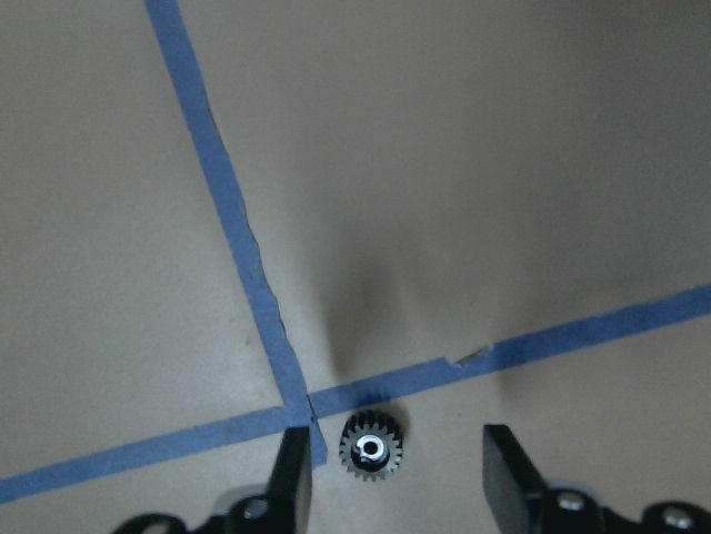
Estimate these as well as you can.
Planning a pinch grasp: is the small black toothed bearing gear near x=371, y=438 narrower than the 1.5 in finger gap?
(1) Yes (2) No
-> 1
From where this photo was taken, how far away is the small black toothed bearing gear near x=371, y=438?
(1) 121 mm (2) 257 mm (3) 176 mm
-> 3
